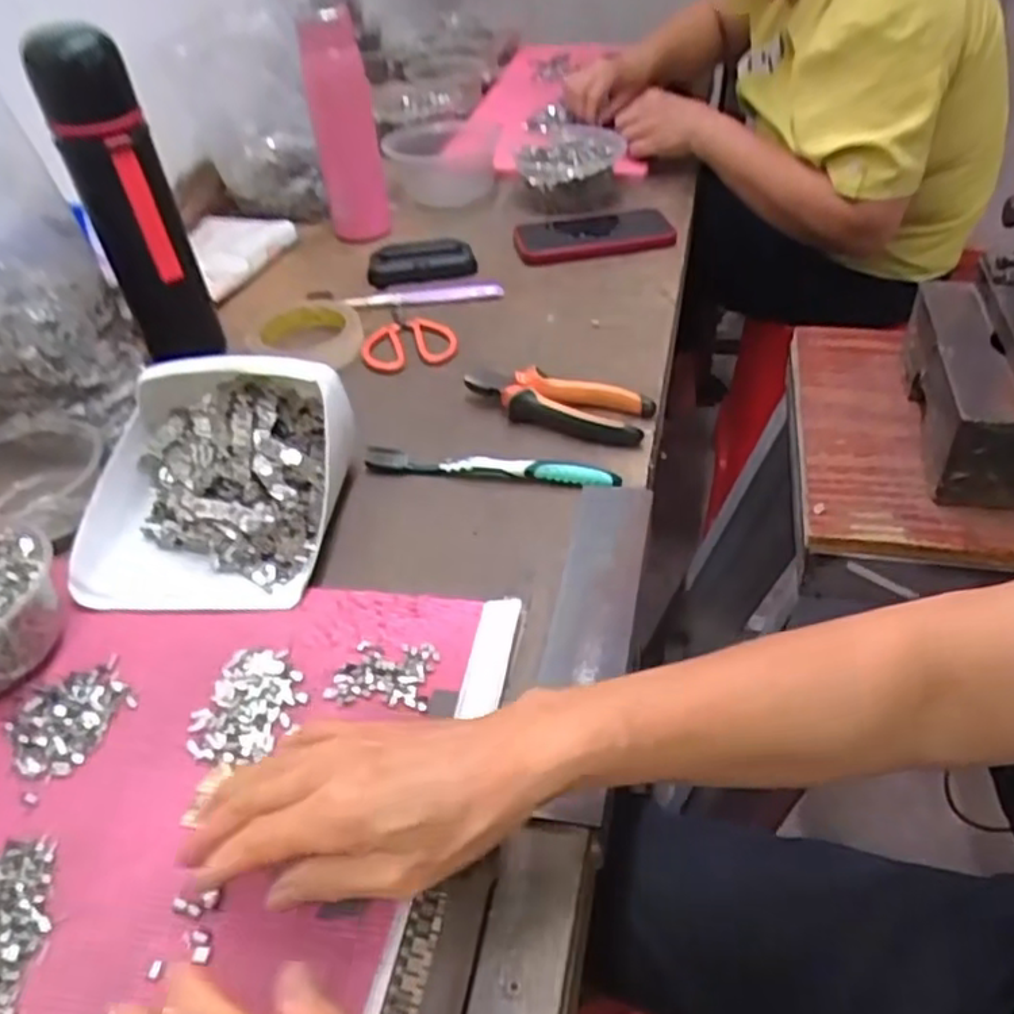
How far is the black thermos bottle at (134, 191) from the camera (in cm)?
64.9
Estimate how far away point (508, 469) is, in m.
0.589
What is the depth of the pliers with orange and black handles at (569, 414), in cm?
64.6
